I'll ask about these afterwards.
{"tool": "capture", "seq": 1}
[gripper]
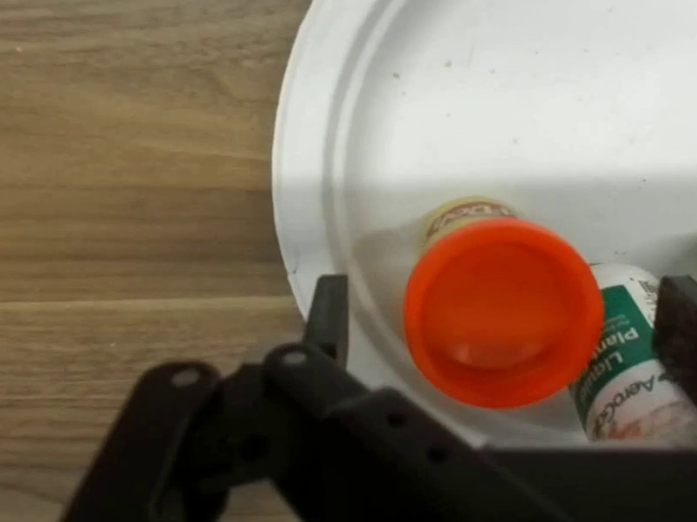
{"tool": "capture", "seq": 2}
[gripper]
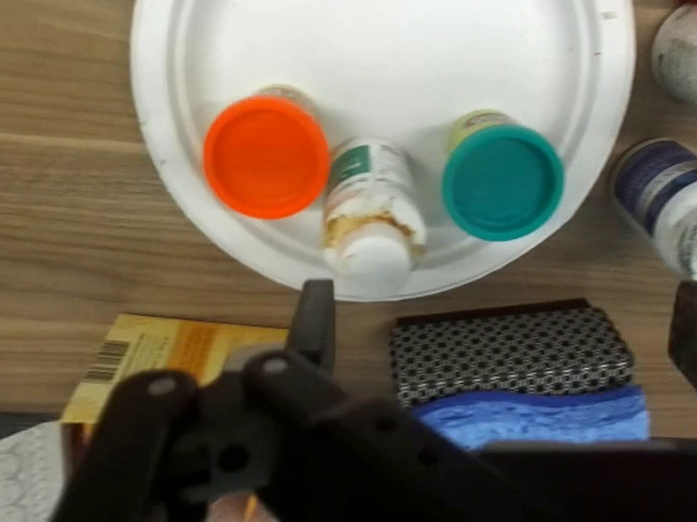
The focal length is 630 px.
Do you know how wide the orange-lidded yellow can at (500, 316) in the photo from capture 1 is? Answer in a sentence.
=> The real width of the orange-lidded yellow can at (500, 316) in the photo from capture 1 is roughly 5.1 centimetres.
